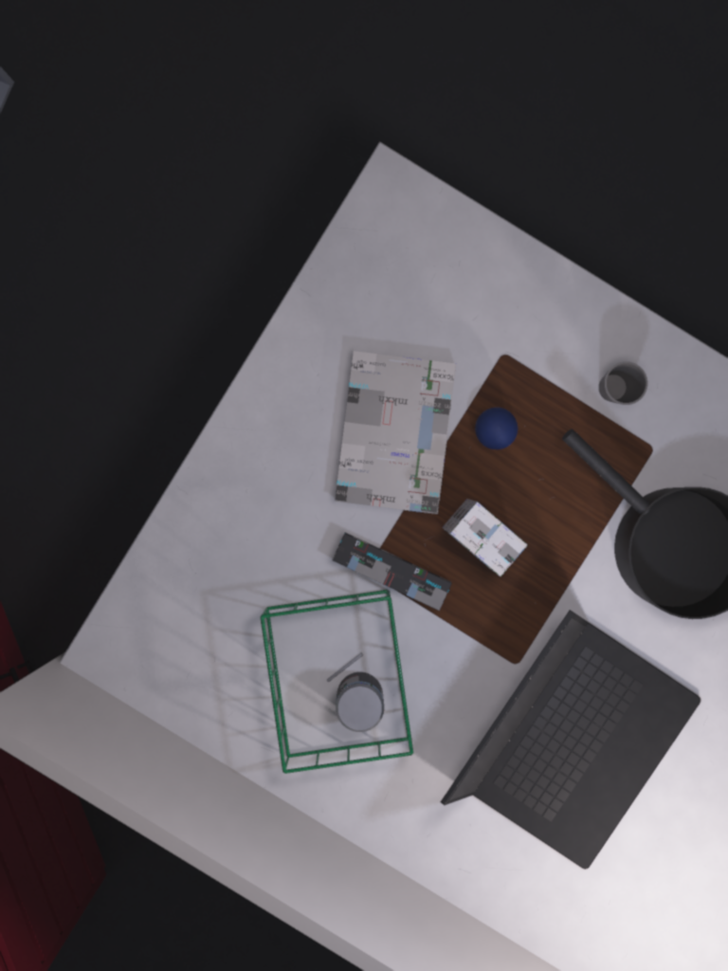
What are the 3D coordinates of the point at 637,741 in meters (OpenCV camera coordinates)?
(0.437, 0.408, 1.856)

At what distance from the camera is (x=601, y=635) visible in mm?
1854

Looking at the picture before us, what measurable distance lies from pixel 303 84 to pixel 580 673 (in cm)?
142.7

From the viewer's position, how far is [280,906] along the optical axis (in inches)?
57.92

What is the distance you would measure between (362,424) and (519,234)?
39.5cm

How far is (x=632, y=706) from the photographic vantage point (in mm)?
1856

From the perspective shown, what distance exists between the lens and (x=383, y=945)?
153.0 centimetres

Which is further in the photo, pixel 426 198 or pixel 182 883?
pixel 182 883

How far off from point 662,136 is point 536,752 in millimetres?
1411

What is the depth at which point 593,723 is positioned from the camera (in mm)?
1855

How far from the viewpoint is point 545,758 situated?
73.04 inches

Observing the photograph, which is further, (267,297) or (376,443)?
(267,297)

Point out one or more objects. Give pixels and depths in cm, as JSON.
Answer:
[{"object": "box", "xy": [484, 536], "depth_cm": 169.9}, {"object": "cup", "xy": [624, 383], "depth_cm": 185.6}]

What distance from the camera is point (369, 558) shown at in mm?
1826

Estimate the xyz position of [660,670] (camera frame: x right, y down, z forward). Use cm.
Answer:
(47.3, 29.6, 185.6)

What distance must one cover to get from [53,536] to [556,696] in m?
1.217

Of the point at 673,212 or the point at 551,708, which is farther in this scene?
the point at 673,212

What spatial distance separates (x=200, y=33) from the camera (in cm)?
251.9
